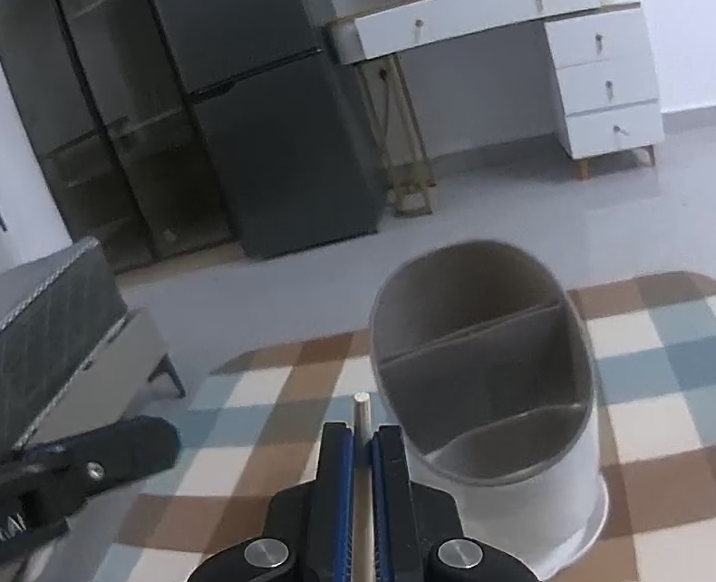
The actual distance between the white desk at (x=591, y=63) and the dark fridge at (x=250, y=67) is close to 1.06 m.
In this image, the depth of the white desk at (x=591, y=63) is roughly 1.52 m.
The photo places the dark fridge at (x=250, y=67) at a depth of 1.63 m.
